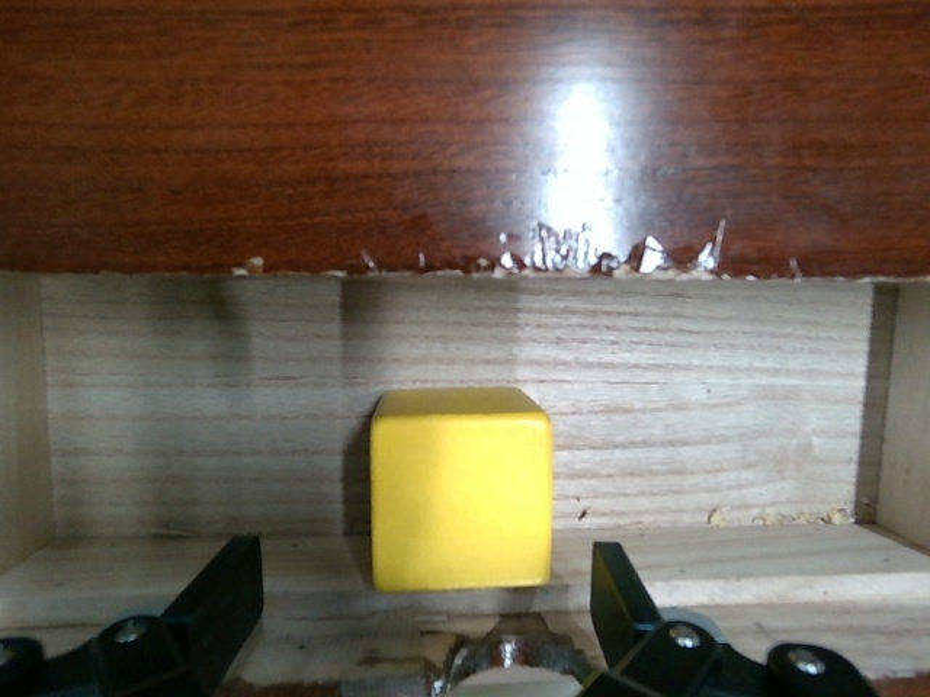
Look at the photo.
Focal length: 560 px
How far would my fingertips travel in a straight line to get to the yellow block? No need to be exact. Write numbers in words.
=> four centimetres
